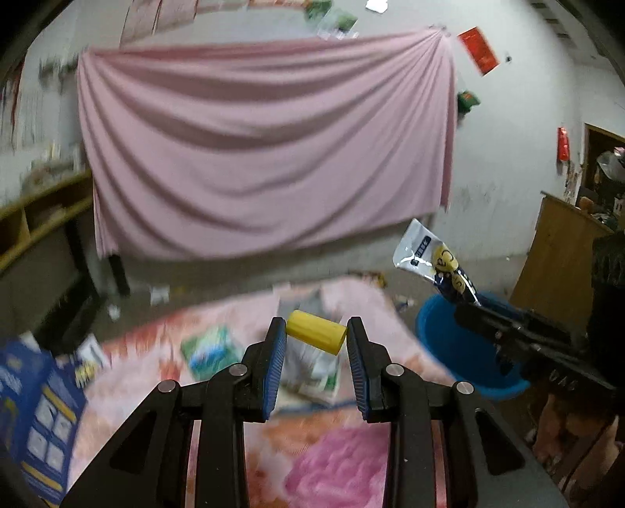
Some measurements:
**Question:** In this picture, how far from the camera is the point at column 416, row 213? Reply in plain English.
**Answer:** I'd estimate 117.0 cm.

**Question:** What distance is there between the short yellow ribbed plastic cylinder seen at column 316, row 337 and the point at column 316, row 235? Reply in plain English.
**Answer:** 100.4 cm

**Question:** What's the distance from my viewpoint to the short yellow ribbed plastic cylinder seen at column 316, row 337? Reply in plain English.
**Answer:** Its depth is about 11.0 cm.

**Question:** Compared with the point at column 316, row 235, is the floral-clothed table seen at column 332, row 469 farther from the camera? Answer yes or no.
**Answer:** no

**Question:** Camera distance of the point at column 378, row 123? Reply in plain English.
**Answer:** It's 94.6 cm away.

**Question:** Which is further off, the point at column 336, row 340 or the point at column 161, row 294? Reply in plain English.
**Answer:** That would be the point at column 161, row 294.

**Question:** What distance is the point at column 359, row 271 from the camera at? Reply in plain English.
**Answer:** It's about 137.0 cm away.

